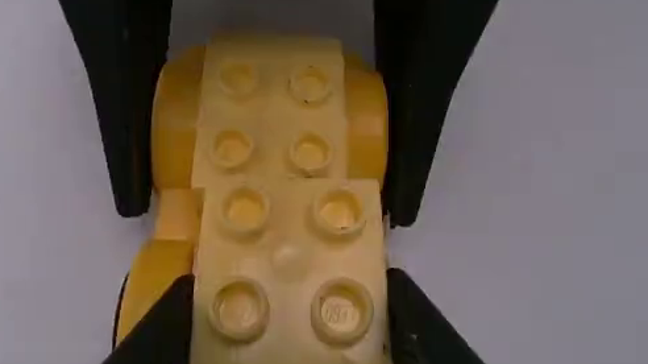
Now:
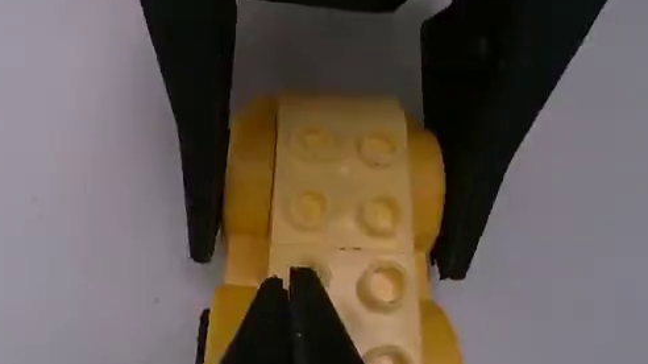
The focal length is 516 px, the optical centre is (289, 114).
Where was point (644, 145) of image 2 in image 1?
out of view
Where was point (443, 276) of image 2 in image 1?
moved
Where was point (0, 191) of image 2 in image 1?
out of view
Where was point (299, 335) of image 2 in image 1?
on the gripper
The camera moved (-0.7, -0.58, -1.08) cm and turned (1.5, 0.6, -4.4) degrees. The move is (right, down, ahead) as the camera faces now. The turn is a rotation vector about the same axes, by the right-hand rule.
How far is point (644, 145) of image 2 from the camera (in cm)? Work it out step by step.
Same point in image 1: out of view, so can't triangulate
Depth by eye ~ 18.1 cm
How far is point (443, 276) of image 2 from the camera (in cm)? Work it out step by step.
Same point in image 1: it moved, so can't triangulate
Depth by eye ~ 12.6 cm
